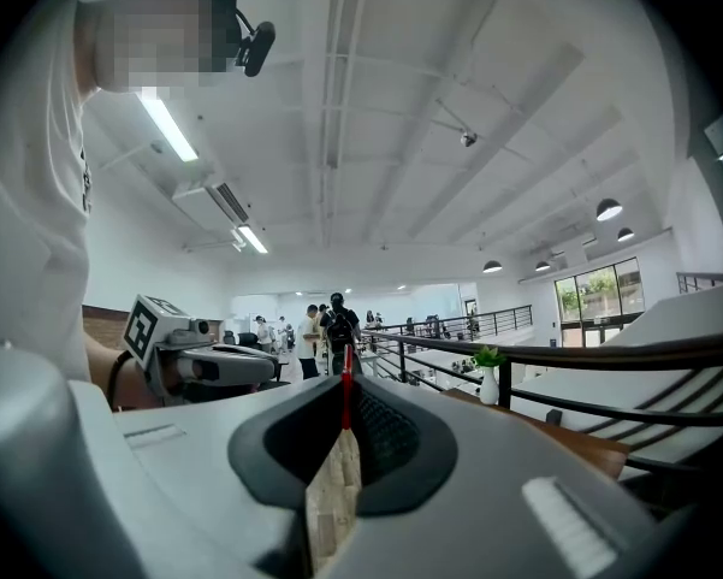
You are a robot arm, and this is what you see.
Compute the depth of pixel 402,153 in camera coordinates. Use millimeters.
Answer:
2657
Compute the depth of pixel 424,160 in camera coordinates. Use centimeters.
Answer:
283.8
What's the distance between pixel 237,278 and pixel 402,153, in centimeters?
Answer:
556.7
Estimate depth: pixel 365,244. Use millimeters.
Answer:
5607
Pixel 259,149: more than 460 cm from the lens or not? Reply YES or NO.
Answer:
NO
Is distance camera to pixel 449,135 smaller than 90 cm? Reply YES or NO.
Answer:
NO
